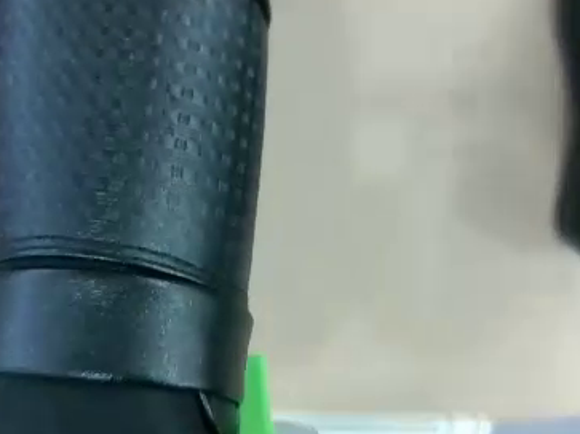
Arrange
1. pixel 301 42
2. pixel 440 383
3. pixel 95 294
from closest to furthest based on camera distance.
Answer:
pixel 95 294, pixel 301 42, pixel 440 383

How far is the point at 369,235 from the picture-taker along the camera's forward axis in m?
0.410

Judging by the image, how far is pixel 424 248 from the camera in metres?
0.412

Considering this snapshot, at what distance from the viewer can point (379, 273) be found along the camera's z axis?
1.357ft

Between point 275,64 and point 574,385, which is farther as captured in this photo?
point 574,385

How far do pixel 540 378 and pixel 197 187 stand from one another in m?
0.409

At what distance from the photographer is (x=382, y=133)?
40.1 centimetres

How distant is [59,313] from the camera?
0.319ft

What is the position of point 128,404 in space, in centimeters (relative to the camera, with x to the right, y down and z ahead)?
(-2.8, 3.4, 9.7)

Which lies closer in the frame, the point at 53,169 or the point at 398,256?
the point at 53,169

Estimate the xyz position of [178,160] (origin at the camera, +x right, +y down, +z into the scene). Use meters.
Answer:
(-0.022, -0.011, 0.111)

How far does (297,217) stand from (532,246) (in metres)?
0.180

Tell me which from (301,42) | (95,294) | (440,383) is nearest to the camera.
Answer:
(95,294)

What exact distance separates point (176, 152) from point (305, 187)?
0.969 ft

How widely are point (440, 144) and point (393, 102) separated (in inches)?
1.74

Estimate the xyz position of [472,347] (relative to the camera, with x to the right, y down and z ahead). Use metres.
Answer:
(0.141, 0.098, 0.423)

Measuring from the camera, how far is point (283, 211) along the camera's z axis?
16.00 inches

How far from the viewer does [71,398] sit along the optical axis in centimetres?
9.4

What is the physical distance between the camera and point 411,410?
1.407ft

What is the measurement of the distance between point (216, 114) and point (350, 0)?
307mm

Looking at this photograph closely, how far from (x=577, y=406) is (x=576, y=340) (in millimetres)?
61

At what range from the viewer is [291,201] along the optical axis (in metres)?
0.405

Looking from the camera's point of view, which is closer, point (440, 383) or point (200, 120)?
point (200, 120)
